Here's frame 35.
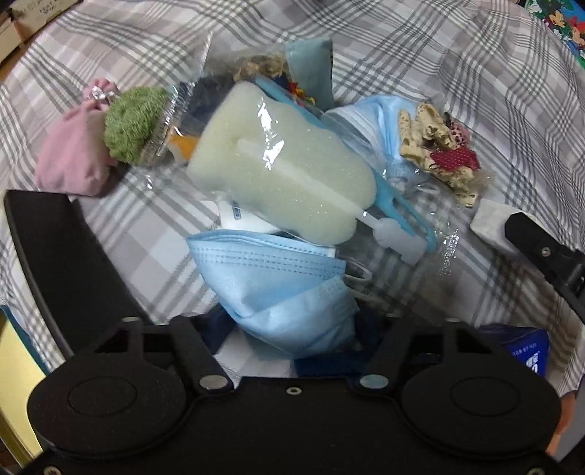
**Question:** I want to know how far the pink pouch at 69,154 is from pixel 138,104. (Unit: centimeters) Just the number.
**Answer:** 6.6

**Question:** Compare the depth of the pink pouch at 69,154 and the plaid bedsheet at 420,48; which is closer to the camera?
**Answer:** pink pouch

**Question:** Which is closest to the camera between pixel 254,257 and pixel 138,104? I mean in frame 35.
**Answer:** pixel 254,257

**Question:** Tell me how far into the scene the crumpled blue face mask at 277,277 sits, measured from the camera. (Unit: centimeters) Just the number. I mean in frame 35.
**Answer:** 11.1

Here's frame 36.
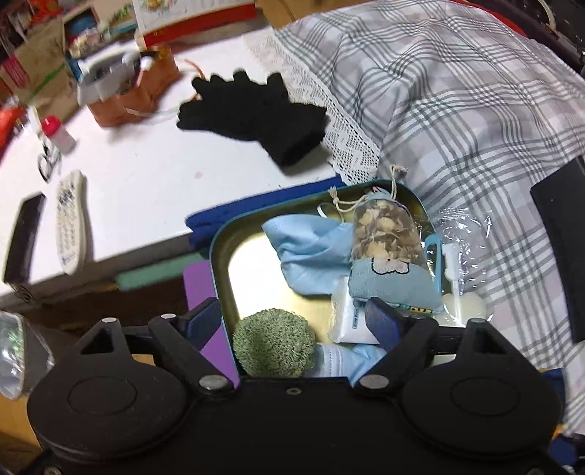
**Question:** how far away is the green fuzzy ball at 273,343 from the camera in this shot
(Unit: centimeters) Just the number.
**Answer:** 17.9

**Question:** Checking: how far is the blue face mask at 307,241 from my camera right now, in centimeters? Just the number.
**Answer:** 20.8

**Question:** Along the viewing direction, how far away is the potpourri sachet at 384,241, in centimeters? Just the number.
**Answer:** 19.3

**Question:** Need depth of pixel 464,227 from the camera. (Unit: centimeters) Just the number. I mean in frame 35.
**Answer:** 17.8

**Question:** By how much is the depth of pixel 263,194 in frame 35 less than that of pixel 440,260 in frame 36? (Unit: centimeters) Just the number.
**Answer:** 9.4

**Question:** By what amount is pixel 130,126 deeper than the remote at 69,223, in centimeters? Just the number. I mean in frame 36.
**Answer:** 9.4

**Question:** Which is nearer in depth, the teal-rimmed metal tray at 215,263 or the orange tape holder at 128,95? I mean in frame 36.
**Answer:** teal-rimmed metal tray

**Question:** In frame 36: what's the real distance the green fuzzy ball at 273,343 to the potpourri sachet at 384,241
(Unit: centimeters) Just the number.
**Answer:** 10.8

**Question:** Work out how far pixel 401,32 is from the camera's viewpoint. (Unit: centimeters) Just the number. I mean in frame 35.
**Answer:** 26.6

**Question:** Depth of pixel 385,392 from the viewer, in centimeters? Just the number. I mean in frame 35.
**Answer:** 5.7

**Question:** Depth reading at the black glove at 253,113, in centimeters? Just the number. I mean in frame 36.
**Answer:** 30.7

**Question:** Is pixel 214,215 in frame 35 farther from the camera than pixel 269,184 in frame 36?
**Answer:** no

